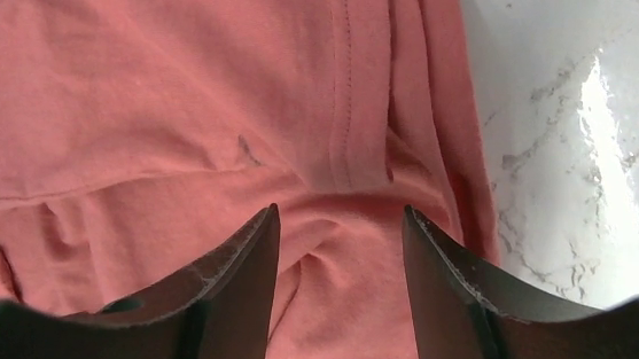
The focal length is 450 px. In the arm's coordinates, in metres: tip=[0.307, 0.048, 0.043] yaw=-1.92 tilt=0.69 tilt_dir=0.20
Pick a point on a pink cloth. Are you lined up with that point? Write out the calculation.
Pink cloth: pixel (208, 52)
Spot straight below the gripper: (366, 193)
Offset right in the picture ≈ -0.064 m
Offset up in the picture ≈ 0.052 m
Picture right, in the arm's axes = (cos(yaw), sin(yaw)) = (cos(-1.92), sin(-1.92)) = (-0.342, -0.940)
Picture up, in the arm's axes = (-sin(yaw), cos(yaw)) = (0.940, -0.342)
Move = offset right · picture right + offset up · picture up = -0.064 · (-0.342, -0.940) + 0.052 · (0.940, -0.342) = (0.071, 0.042) m
Target = tip + move = (0.307, 0.048) + (0.071, 0.042) = (0.378, 0.090) m
Length of the move = √(0.071² + 0.042²) = 0.082 m
Lined up (within 0.02 m)? 0.082 ≥ 0.02, so no
